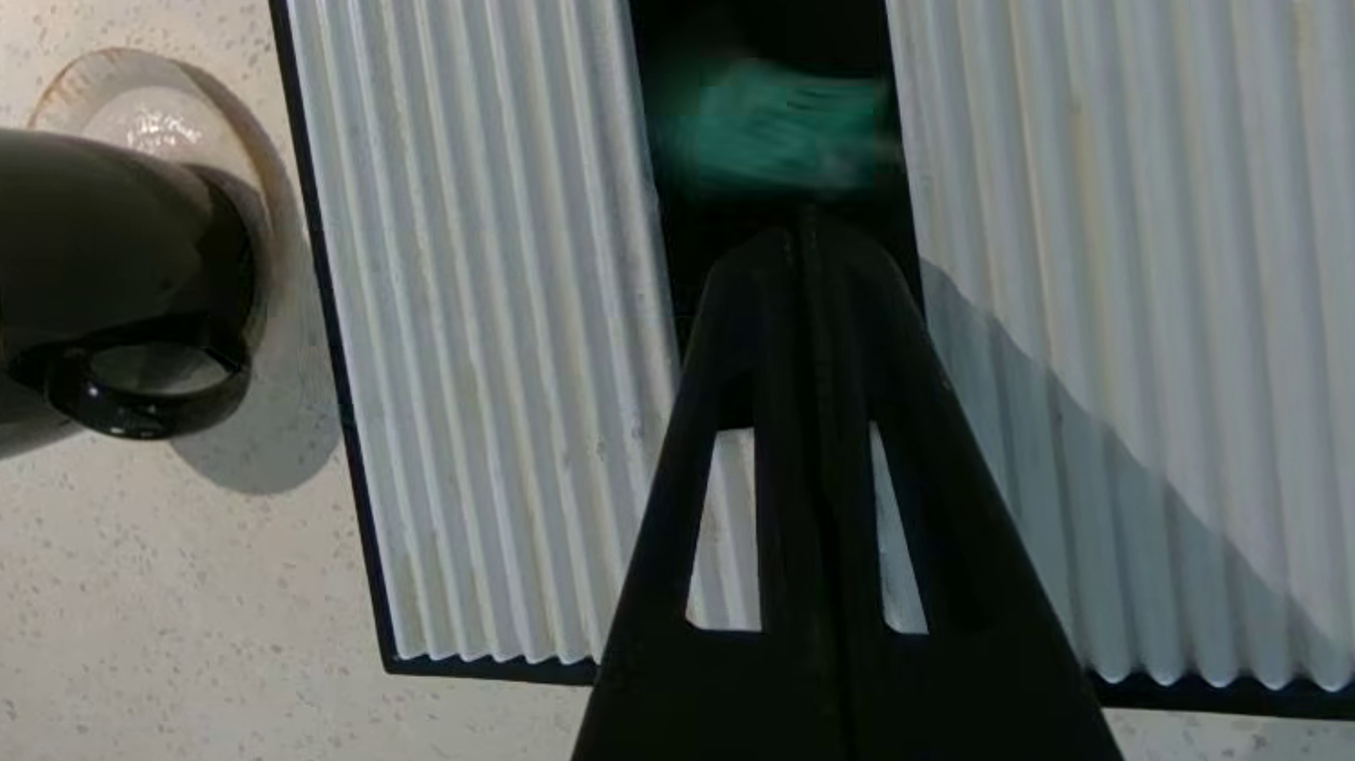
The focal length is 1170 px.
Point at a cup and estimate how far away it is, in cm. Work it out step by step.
Location: (6, 269)
Edge pixels: (10, 130), (10, 453)
Apparent span = 453 - 130 = 323 px
True span ≈ 8.1 cm
Depth = focal length * true span / apparent span = 1170 * 8.1 / 323 = 29.3 cm
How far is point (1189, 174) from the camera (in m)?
0.11
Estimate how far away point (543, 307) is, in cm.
14.0
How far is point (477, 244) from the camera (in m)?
0.14
